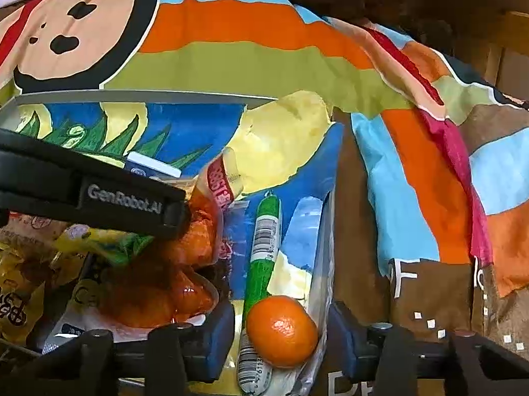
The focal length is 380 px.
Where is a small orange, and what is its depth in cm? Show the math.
Pixel: (281, 330)
Opposite edges: (259, 301), (303, 362)
Span in pixels = √((303 − 259)² + (362 − 301)²) = 75 px
True span ≈ 3.4 cm
Depth = focal length × true span / span in pixels = 380 × 3.4 / 75 = 17.2 cm
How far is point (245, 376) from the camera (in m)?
0.159
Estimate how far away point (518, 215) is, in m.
0.222
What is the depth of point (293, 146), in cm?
30.3
